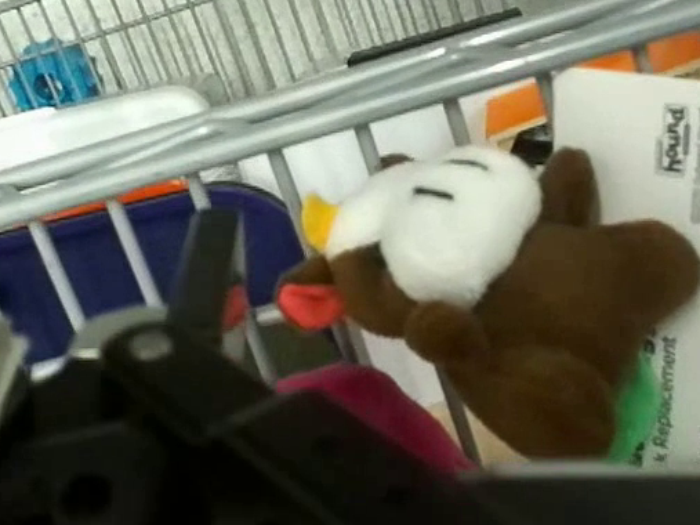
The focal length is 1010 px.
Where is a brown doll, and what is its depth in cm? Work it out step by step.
Position in the image: (470, 264)
Opposite edges: (357, 191), (639, 353)
Apparent size = sqrt((639 - 357)^2 + (353 - 191)^2) = 325 px
Real size: about 6.3 cm
Distance from the camera = focal length * real size / apparent size = 1010 * 6.3 / 325 = 19.6 cm
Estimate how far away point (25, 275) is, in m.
0.64
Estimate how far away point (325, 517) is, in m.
0.08
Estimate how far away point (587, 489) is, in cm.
9.3
